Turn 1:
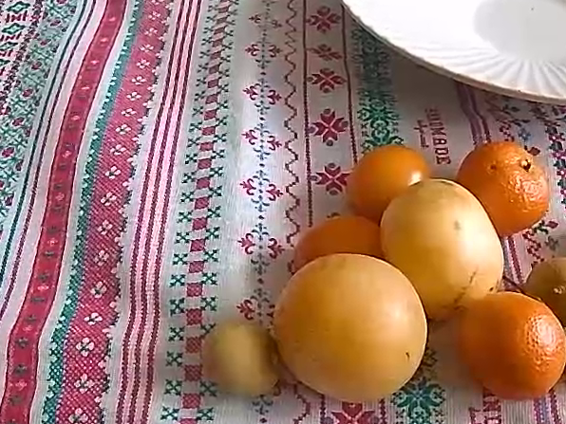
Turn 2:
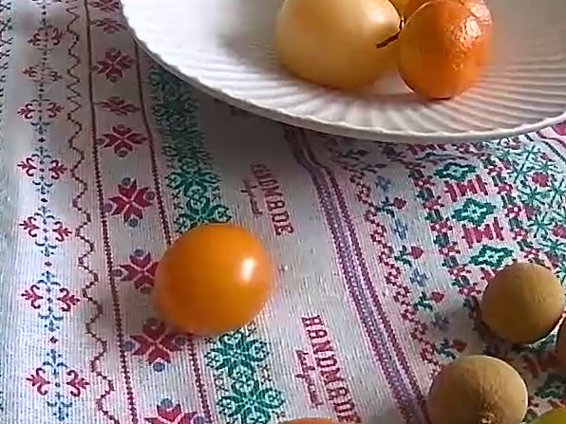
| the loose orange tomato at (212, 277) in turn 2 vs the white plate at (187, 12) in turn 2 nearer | The loose orange tomato. |
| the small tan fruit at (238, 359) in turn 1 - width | 25 mm. |
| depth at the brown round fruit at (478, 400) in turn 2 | 178 mm. |
